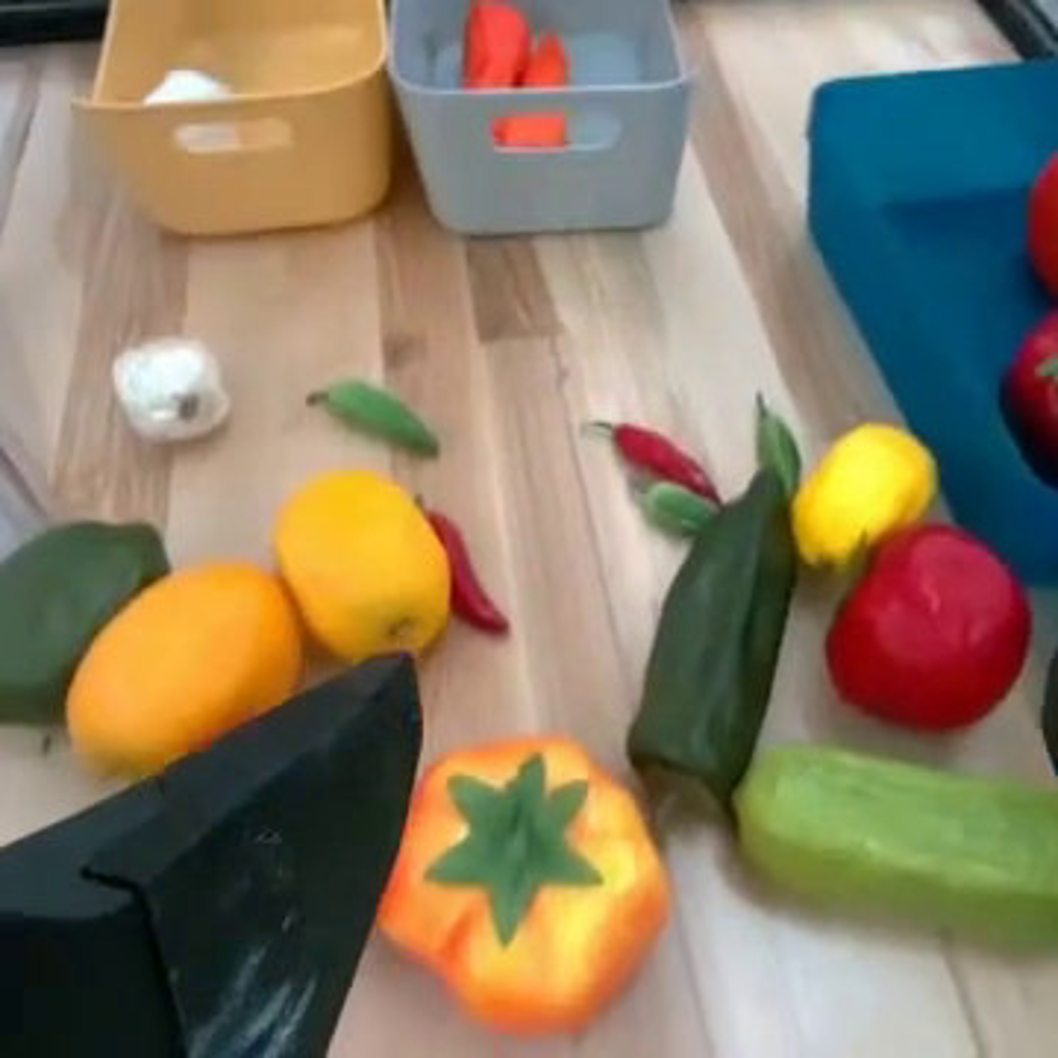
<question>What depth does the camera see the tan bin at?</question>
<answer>43.9 cm</answer>
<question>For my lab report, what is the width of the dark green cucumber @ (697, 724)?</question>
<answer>4.2 cm</answer>
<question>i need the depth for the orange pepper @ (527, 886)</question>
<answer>24.4 cm</answer>
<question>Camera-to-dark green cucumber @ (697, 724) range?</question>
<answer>30.3 cm</answer>
